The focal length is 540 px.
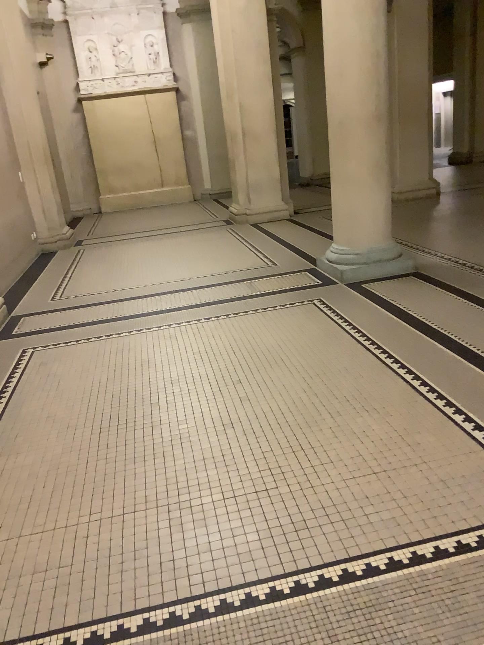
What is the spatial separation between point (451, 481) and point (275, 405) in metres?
1.00

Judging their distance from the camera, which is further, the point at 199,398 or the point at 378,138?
the point at 378,138

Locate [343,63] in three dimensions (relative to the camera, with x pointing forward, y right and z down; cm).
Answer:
(447, 85, -211)

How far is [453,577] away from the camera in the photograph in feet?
5.42

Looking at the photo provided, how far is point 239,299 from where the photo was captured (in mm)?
4734

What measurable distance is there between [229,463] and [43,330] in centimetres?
273

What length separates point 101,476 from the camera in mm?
2375

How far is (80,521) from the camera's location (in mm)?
2092

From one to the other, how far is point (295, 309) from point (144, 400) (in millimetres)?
1685

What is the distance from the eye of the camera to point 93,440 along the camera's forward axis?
8.81 feet

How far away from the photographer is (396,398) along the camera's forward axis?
276 cm

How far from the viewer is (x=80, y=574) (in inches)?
72.1

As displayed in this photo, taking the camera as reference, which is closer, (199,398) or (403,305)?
(199,398)

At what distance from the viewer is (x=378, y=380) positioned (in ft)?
9.75

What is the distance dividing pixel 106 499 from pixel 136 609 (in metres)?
0.62

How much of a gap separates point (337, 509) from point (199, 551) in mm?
534

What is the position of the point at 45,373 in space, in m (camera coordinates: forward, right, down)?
(3.64, -1.33, 0.39)

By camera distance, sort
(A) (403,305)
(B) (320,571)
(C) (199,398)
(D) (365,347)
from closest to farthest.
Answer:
(B) (320,571) < (C) (199,398) < (D) (365,347) < (A) (403,305)

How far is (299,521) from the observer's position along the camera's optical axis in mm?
1962

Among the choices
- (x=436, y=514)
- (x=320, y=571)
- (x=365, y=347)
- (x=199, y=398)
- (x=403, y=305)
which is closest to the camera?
(x=320, y=571)

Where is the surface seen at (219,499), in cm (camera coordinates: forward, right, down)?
(215, -9, 74)

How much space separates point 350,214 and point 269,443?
2985 millimetres

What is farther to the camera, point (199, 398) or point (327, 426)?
point (199, 398)
